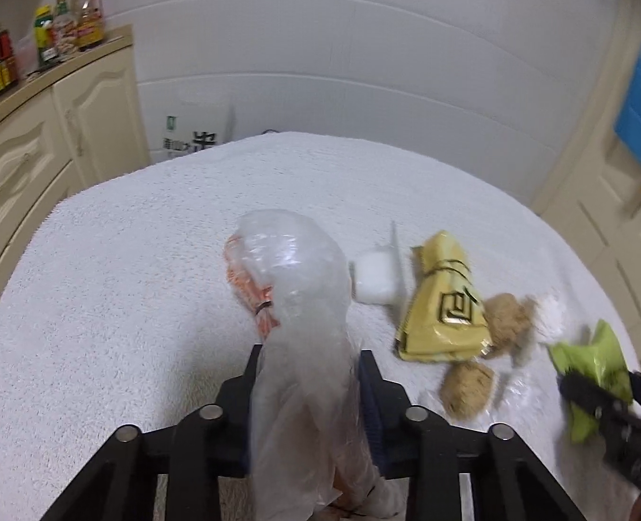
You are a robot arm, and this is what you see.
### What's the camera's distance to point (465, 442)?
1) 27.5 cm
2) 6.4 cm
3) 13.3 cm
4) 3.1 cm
2)

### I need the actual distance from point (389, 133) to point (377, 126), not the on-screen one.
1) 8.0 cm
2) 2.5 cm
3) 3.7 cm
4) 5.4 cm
3)

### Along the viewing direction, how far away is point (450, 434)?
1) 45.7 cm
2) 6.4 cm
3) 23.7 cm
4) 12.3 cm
2)

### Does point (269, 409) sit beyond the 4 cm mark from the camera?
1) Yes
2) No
1)

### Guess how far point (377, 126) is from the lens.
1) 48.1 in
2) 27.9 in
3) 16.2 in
2)

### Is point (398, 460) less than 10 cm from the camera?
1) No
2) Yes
2)

